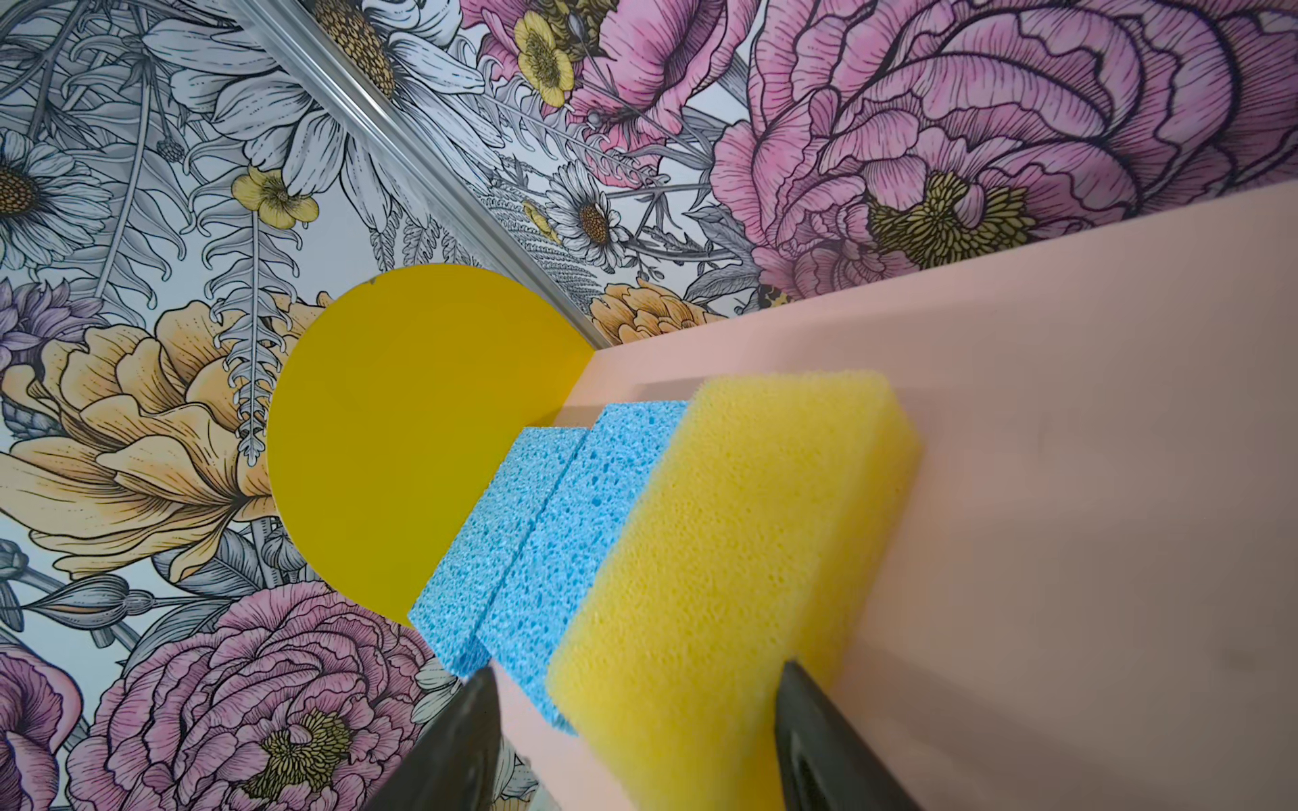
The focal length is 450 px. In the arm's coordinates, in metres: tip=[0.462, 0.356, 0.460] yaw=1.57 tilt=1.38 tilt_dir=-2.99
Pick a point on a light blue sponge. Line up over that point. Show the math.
Light blue sponge: at (457, 595)
Where the gripper would land: (677, 715)
Gap right in the image ≈ -0.134 m
Gap up in the image ≈ 0.084 m
Image right, in the arm's axes = (cos(yaw), sin(yaw)) = (cos(1.57), sin(1.57)) = (0.001, 1.000)
Image up, in the arm's axes = (-sin(yaw), cos(yaw)) = (-1.000, 0.001)
Move = gap right · image right + gap up · image up = -0.134 · (0.001, 1.000) + 0.084 · (-1.000, 0.001) = (-0.084, -0.134) m
Target = tip + move = (0.462, 0.356) + (-0.084, -0.134) = (0.378, 0.222) m
Length of the move = √((-0.084)² + (-0.134)²) = 0.158 m
Lined up to begin with (within 0.02 m)? 0.158 ≥ 0.02, so no
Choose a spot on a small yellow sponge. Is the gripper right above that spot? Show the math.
Small yellow sponge: at (737, 572)
Where the gripper would land: (677, 715)
Gap right in the image ≈ 0.021 m
Gap up in the image ≈ 0.025 m
Image right, in the arm's axes = (cos(yaw), sin(yaw)) = (cos(1.57), sin(1.57)) = (0.001, 1.000)
Image up, in the arm's axes = (-sin(yaw), cos(yaw)) = (-1.000, 0.001)
Move = gap right · image right + gap up · image up = 0.021 · (0.001, 1.000) + 0.025 · (-1.000, 0.001) = (-0.025, 0.021) m
Target = tip + move = (0.462, 0.356) + (-0.025, 0.021) = (0.437, 0.377) m
Length of the move = √((-0.025)² + 0.021²) = 0.033 m
Lined up (within 0.02 m)? 0.033 ≥ 0.02, so no
